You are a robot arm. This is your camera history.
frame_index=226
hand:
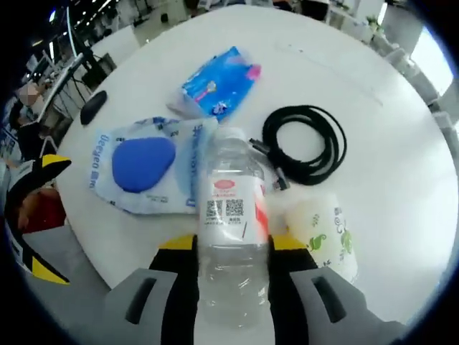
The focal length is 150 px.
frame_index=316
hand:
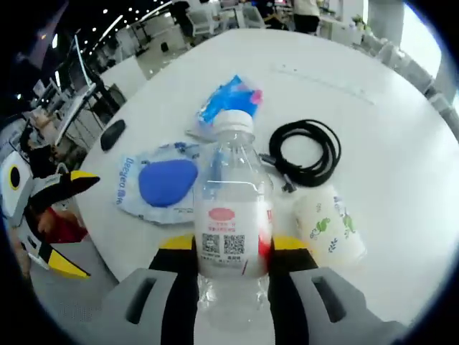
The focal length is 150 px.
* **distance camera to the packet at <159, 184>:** 20.9 cm
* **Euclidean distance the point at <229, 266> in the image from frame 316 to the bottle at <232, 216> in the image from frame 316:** 3.0 cm
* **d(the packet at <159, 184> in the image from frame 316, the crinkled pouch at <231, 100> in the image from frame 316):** 18.1 cm
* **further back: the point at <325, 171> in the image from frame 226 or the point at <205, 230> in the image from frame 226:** the point at <325, 171> in the image from frame 226
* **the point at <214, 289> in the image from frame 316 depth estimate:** 7.8 cm
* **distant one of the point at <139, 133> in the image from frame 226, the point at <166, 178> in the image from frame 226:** the point at <139, 133> in the image from frame 226
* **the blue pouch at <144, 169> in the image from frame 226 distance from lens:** 16.3 cm
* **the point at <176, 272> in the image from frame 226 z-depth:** 6.1 cm
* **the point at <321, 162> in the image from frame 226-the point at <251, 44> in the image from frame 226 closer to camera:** the point at <321, 162> in the image from frame 226
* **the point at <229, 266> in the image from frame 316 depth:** 7.5 cm
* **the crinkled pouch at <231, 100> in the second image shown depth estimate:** 24.5 cm
